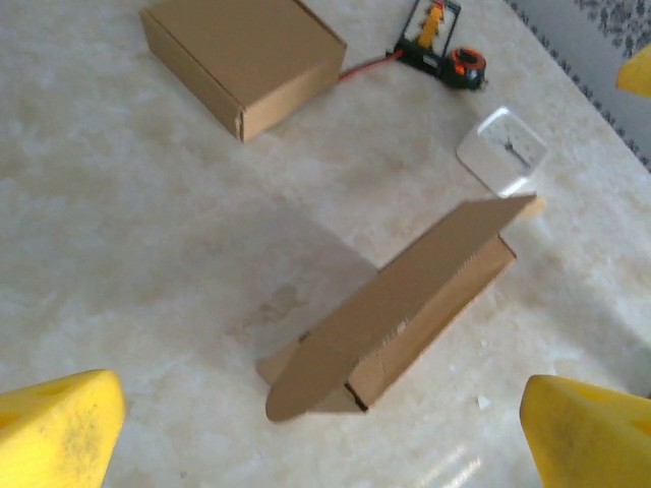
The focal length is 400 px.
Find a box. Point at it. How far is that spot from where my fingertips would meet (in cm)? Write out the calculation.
Where the fingertips would meet: at (322, 393), depth ~ 9.4 cm
Box: at (338, 368), depth ~ 17.5 cm
Forward = object depth - fingertip depth = 17.5 - 9.4 = 8.1 cm
Right of the fingertips ~ 0.8 cm
Down from the fingertips ~ 1.9 cm
Total distance = sqrt(forward**2 + right**2 + down**2) = sqrt(8.1**2 + 0.8**2 + 1.9**2) = 8.4 cm
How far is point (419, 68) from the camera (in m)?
0.54
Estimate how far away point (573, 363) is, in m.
0.42
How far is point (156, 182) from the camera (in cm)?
38.2
